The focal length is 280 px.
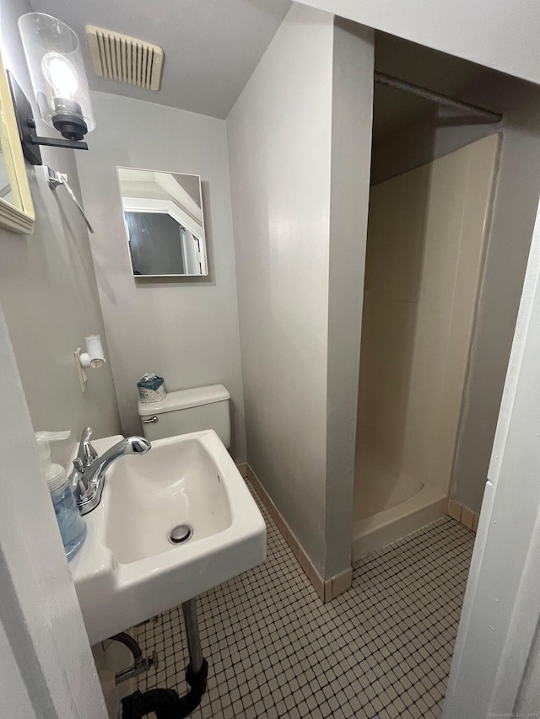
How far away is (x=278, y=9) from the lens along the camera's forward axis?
0.90m

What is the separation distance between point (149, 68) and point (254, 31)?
0.45 metres

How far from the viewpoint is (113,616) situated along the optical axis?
1.85 ft

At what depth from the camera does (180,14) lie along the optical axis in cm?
92

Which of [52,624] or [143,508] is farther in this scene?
[143,508]

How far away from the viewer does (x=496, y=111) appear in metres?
1.20

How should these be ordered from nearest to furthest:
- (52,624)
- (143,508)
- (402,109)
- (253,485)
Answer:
(52,624), (143,508), (402,109), (253,485)

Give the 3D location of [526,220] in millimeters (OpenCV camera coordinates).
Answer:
(1077, -584, 1176)

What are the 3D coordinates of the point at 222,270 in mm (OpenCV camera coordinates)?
(-287, -533, 1688)

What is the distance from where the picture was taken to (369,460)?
2.06 meters

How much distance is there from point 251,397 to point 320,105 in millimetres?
1396

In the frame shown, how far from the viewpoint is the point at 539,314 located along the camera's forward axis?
41 cm

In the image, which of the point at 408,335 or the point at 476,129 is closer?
the point at 476,129

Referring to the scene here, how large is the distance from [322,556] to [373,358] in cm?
130

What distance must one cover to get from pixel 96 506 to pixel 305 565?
1103mm

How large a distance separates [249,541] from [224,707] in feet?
2.53

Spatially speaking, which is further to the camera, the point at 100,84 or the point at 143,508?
the point at 100,84

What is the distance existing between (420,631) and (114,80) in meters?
2.62

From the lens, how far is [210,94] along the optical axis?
131 cm

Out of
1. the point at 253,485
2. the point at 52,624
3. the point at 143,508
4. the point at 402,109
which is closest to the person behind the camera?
the point at 52,624

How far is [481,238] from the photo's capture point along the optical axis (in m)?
1.31

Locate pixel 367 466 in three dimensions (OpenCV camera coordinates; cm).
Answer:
(70, 76, 200)

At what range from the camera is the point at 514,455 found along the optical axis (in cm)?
45
